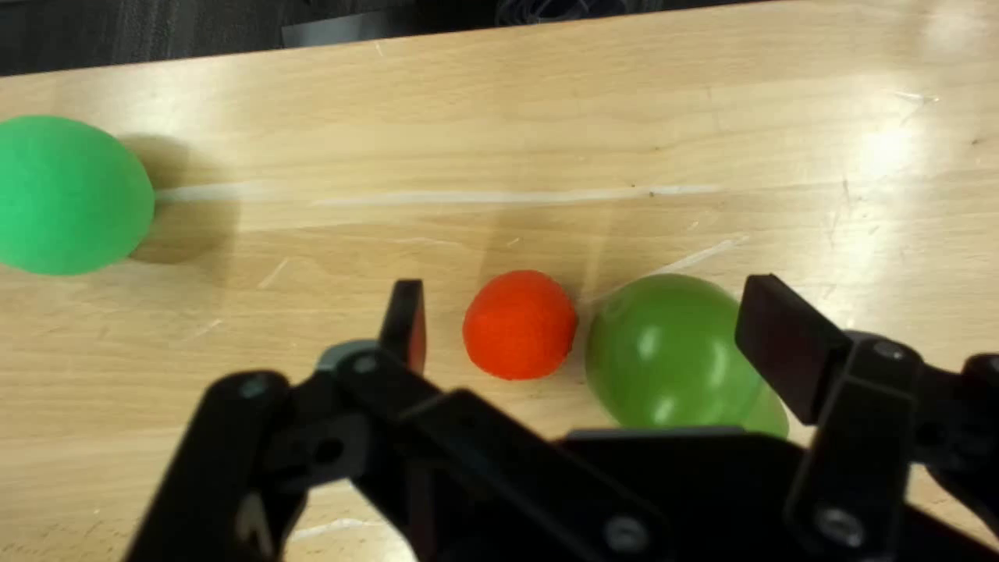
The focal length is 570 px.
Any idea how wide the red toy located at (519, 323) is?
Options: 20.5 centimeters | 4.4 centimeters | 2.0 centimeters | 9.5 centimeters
4.4 centimeters
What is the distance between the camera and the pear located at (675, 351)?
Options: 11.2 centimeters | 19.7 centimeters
19.7 centimeters
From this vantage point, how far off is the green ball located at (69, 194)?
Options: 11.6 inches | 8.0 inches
8.0 inches
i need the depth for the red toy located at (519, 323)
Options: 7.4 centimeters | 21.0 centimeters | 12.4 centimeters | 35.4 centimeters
21.0 centimeters
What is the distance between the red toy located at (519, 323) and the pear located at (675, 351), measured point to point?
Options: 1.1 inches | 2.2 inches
2.2 inches
